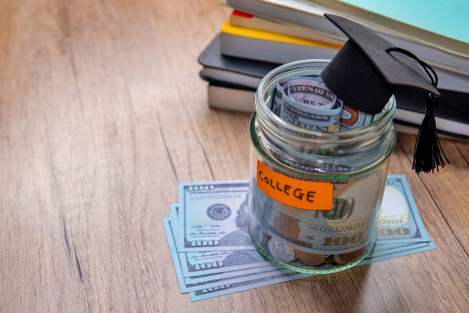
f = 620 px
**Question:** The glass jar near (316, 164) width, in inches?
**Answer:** Probably around 3.2 in.

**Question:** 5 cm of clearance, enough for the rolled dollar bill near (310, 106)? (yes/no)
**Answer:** yes

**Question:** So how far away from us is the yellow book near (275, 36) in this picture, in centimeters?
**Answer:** Looks like 48.2 cm.

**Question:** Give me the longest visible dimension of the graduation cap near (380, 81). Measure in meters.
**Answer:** 0.105 m, roughly.

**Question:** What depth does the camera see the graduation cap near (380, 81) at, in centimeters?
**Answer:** Roughly 33.4 cm.

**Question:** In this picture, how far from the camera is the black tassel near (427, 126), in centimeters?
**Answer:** That's 36.7 cm.

